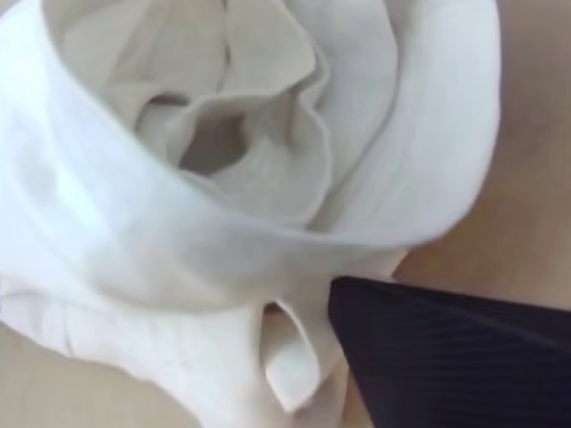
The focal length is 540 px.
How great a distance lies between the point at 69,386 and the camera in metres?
0.233

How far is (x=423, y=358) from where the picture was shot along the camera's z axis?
0.080 metres

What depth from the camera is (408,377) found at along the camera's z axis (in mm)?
84

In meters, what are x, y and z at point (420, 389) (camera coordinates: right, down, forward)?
(0.023, 0.028, 0.081)

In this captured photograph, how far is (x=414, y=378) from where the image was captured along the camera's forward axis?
83 mm

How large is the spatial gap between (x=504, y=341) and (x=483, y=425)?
1.3 cm

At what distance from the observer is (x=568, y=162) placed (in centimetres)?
16.4

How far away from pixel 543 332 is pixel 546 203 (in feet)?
0.396

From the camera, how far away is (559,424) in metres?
0.053

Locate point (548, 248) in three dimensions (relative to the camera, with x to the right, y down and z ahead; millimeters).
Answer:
(87, 13, 160)

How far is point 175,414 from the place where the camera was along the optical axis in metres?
0.204

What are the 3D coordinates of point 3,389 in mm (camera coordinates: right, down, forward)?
(-148, 102, 254)

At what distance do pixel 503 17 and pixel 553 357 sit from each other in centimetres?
17.0

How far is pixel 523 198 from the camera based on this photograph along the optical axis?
0.169 meters

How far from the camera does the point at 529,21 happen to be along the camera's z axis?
18.1 cm
